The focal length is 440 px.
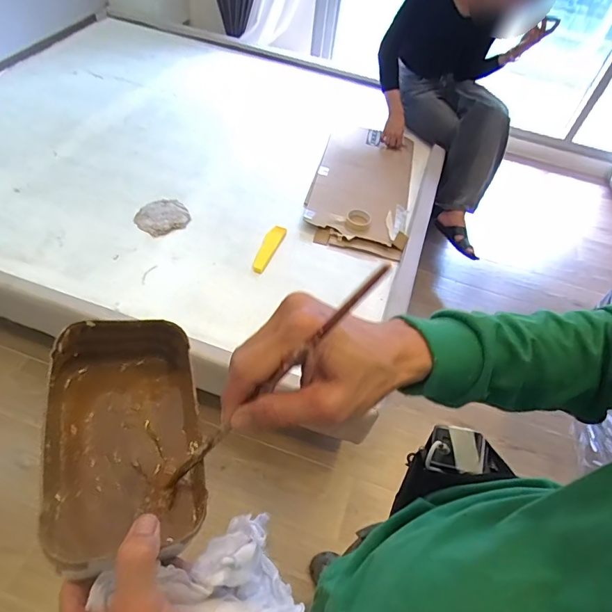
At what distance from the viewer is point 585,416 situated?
384mm

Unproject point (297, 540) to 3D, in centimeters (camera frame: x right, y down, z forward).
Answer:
(-2.6, 69.4, 130.7)

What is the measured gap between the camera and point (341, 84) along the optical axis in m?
2.167

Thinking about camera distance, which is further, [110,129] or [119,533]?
[110,129]

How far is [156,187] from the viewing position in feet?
5.373

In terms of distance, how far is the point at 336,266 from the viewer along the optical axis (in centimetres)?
152.2

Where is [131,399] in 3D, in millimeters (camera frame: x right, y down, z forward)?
(-160, 86, 404)

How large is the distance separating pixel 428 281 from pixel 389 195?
478mm

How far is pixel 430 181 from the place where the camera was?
1771 millimetres

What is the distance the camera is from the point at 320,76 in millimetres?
2126

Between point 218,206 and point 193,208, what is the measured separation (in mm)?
120

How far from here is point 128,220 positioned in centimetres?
150.7

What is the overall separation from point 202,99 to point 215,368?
1.358 metres

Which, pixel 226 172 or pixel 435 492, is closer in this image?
pixel 435 492

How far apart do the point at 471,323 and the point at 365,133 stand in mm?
1772

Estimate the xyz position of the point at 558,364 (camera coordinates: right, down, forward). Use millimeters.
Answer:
(186, 43, 326)

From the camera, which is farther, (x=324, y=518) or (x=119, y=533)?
(x=324, y=518)

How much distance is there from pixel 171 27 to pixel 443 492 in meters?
2.396

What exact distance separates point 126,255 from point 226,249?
316 millimetres

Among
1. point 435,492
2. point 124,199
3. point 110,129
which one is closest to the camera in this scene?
point 435,492

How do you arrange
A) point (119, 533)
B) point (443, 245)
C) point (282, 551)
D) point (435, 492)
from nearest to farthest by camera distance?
point (119, 533), point (435, 492), point (282, 551), point (443, 245)

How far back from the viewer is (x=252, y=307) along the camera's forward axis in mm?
1362

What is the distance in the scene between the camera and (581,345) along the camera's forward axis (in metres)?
0.337
